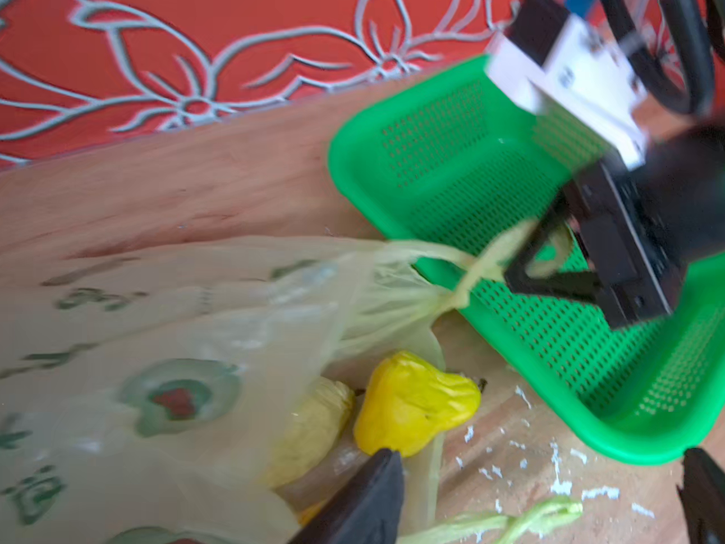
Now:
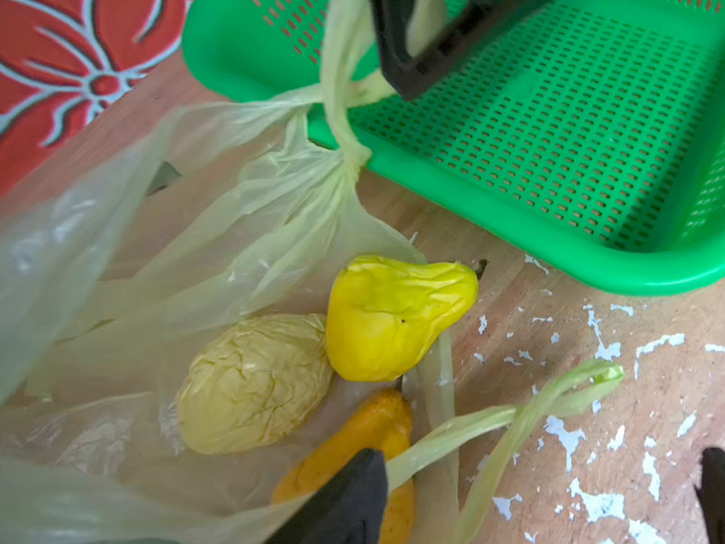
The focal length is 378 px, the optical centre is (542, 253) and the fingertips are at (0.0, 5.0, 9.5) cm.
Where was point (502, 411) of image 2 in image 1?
[497, 516]
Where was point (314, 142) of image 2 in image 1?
[417, 270]
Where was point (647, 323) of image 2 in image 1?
[594, 473]
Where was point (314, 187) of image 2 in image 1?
[407, 302]
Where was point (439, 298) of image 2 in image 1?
[453, 405]
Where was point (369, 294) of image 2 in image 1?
[410, 388]
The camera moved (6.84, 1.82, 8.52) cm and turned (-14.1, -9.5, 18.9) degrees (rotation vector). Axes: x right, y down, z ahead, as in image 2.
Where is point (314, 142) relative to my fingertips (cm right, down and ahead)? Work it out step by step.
Same point in image 1: (417, 270)
Lens distortion: small
With the camera's turn undone = (417, 270) rotated by (14.1, 9.5, -18.9) degrees = (479, 207)
Disparity in x = 479 - 314 = 165 px
Pixels from centre = 479 - 542 = -63 px
Depth = (focal length * move right - pixels from centre * move ahead) / disparity = (378 * 6.84 - (-63) * 8.52) / 165 = (2585.52 - (-536.76)) / 165 = 3122.28 / 165 = 18.9 cm
Right of the camera ≈ -11.4 cm
Down from the camera ≈ -5.2 cm
From the fingertips = (right, down, depth) - fingertips = (-11.4, -5.2, 18.9) - (0.0, 5.0, 9.5) = (-11.4, -10.2, 9.4) cm
Between the fingers? no
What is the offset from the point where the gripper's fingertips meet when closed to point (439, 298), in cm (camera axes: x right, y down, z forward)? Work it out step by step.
Same point in image 1: (453, 405)
Lens distortion: small
With the camera's turn undone = (453, 405) rotated by (14.1, 9.5, -18.9) degrees = (555, 313)
Disparity in x = 555 - 439 = 116 px
Pixels from centre = 555 - 542 = 13 px
Depth = (focal length * move right - pixels from centre * move ahead) / disparity = (378 * 6.84 - 13 * 8.52) / 116 = (2585.52 - 110.76) / 116 = 2474.76 / 116 = 21.3 cm
Right of the camera ≈ -5.8 cm
Down from the camera ≈ 2.4 cm
From the fingertips = (right, down, depth) - fingertips = (-5.8, 2.4, 21.3) - (0.0, 5.0, 9.5) = (-5.8, -2.6, 11.8) cm
Between the fingers? no
